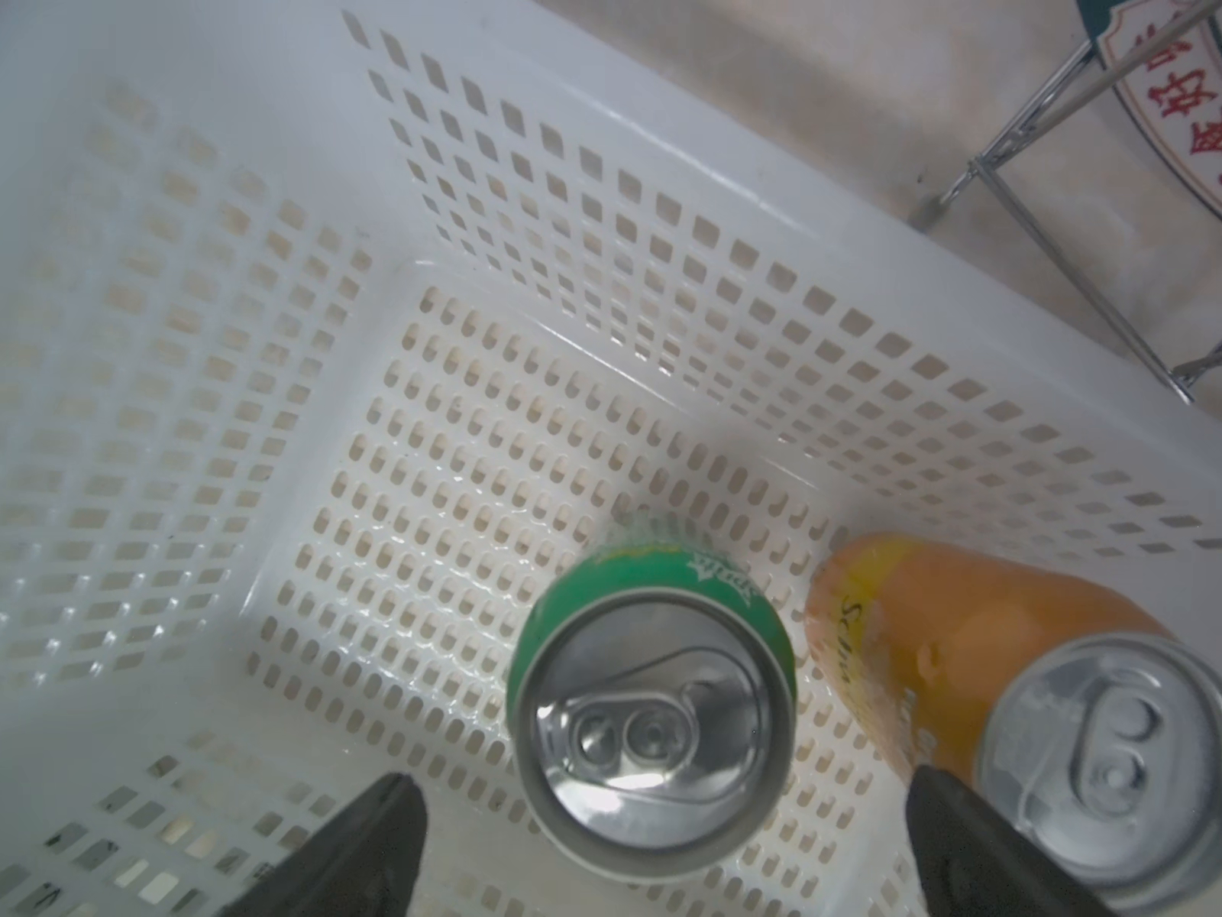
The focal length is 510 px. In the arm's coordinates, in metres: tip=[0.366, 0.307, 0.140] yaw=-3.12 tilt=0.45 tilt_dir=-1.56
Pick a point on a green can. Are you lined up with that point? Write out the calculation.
Green can: pixel (650, 711)
Spot straight below the gripper: (671, 750)
Offset right in the image: about -0.005 m
Offset up in the image: about 0.007 m
Image right, in the arm's axes = (cos(yaw), sin(yaw)) = (cos(-3.12), sin(-3.12)) = (-1.000, -0.022)
Image up, in the arm's axes = (-sin(yaw), cos(yaw)) = (0.022, -1.000)
Move = offset right * image right + offset up * image up = -0.005 * (-1.000, -0.022) + 0.007 * (0.022, -1.000) = (0.005, -0.007) m
Target = tip + move = (0.366, 0.307) + (0.005, -0.007) = (0.371, 0.300) m
Length of the move = sqrt(0.005^2 + (-0.007)^2) = 0.009 m
Lined up (within 0.02 m)? 0.009 < 0.02, so yes
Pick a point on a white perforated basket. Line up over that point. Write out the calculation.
White perforated basket: pixel (396, 297)
Spot straight below the gripper: (671, 750)
Offset right in the image: about -0.110 m
Offset up in the image: about 0.116 m
Image right, in the arm's axes = (cos(yaw), sin(yaw)) = (cos(-3.12), sin(-3.12)) = (-1.000, -0.022)
Image up, in the arm's axes = (-sin(yaw), cos(yaw)) = (0.022, -1.000)
Move = offset right * image right + offset up * image up = -0.110 * (-1.000, -0.022) + 0.116 * (0.022, -1.000) = (0.113, -0.114) m
Target = tip + move = (0.366, 0.307) + (0.113, -0.114) = (0.479, 0.193) m
Length of the move = sqrt(0.113^2 + (-0.114)^2) = 0.161 m
Lined up before moving (within 0.02 m)? 0.161 >= 0.02, so no
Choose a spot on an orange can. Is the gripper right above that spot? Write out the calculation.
Orange can: pixel (930, 622)
Spot straight below the gripper: (671, 750)
Offset right in the image: about 0.066 m
Offset up in the image: about 0.018 m
Image right, in the arm's axes = (cos(yaw), sin(yaw)) = (cos(-3.12), sin(-3.12)) = (-1.000, -0.022)
Image up, in the arm's axes = (-sin(yaw), cos(yaw)) = (0.022, -1.000)
Move = offset right * image right + offset up * image up = 0.066 * (-1.000, -0.022) + 0.018 * (0.022, -1.000) = (-0.066, -0.019) m
Target = tip + move = (0.366, 0.307) + (-0.066, -0.019) = (0.300, 0.288) m
Length of the move = sqrt((-0.066)^2 + (-0.019)^2) = 0.069 m
Lined up (within 0.02 m)? 0.069 >= 0.02, so no
